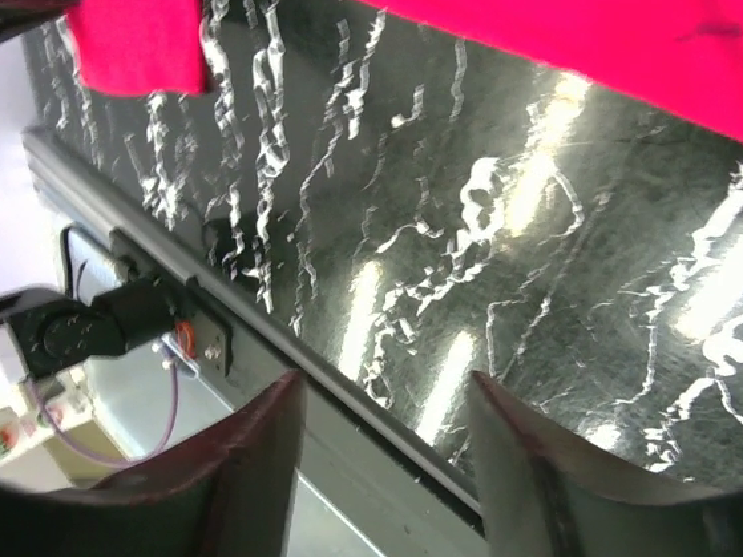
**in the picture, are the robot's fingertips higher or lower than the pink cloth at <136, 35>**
The robot's fingertips are lower in the picture.

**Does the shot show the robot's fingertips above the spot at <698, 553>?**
Yes.

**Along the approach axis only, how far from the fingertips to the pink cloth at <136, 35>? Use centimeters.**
Around 32.8 cm to go.

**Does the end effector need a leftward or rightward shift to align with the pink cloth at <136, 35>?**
That's left.

